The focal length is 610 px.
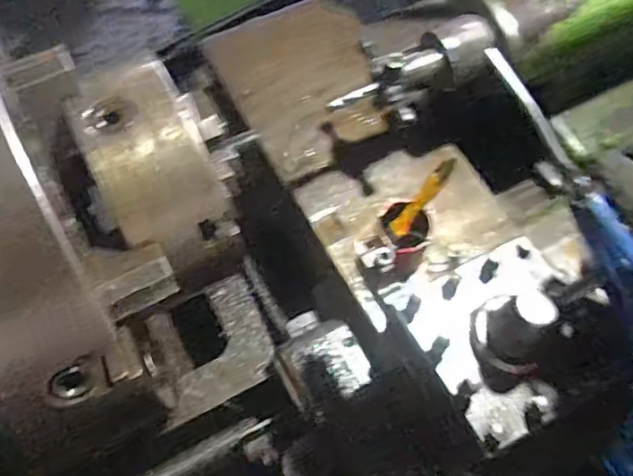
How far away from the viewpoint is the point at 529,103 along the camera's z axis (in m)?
0.397

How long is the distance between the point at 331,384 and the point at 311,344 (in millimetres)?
49

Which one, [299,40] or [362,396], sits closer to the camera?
[362,396]

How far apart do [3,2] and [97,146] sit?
1389 millimetres

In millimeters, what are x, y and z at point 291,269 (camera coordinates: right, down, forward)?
(-34, 44, 847)

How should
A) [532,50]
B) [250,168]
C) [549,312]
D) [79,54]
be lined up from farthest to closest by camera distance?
[79,54]
[250,168]
[532,50]
[549,312]

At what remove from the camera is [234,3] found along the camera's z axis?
1.686 metres

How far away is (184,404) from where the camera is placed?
85.5cm

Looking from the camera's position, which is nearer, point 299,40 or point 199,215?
point 199,215

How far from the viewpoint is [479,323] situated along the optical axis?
48.8cm

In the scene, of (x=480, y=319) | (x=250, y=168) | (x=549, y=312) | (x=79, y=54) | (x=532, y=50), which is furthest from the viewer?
(x=79, y=54)

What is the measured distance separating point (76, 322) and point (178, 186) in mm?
139

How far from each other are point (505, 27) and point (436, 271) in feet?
0.849

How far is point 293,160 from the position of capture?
0.763 meters

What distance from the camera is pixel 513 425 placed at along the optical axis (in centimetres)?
46.4

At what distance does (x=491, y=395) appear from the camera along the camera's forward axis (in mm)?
472

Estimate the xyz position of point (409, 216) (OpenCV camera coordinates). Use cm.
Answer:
(10.1, -2.3, 66.3)

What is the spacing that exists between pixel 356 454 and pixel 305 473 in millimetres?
102

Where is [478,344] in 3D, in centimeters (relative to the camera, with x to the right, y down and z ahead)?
(12.8, 8.4, 48.3)

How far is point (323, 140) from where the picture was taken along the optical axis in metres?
0.772

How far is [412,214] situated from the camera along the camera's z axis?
66.3 centimetres

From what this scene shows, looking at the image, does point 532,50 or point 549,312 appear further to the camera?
point 532,50

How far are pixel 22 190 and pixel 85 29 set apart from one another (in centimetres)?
151.5
